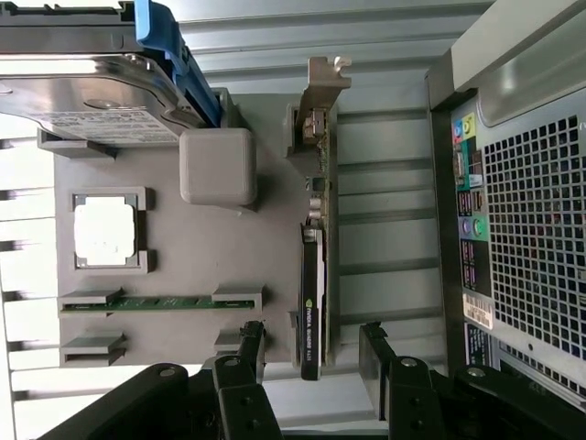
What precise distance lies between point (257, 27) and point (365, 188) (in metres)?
0.152

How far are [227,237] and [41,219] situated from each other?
14.9 cm

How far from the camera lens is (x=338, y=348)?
0.285m

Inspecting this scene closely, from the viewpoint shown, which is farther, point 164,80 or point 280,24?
point 280,24

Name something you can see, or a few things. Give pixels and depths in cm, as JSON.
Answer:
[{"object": "hard drive", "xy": [82, 92], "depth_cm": 15.2}, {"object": "tray", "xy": [183, 275], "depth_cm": 27.8}, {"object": "gpu", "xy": [313, 275], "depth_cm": 20.3}]

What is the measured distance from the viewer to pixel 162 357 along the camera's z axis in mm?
278

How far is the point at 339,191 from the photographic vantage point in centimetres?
28.5

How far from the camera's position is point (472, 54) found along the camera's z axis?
0.671 feet

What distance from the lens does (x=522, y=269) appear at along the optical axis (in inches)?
7.85

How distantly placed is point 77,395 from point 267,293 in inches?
6.96

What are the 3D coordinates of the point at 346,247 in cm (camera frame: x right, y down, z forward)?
(4.3, 1.8, 28.5)

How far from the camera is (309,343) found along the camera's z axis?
206mm

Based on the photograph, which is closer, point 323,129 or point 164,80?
point 164,80

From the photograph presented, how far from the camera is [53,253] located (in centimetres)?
28.2

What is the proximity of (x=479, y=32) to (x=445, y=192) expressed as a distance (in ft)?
0.355

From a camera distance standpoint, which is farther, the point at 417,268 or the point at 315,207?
the point at 417,268

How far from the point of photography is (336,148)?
0.280 metres

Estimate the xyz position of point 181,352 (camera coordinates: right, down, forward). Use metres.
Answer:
(-0.086, 0.099, 0.278)
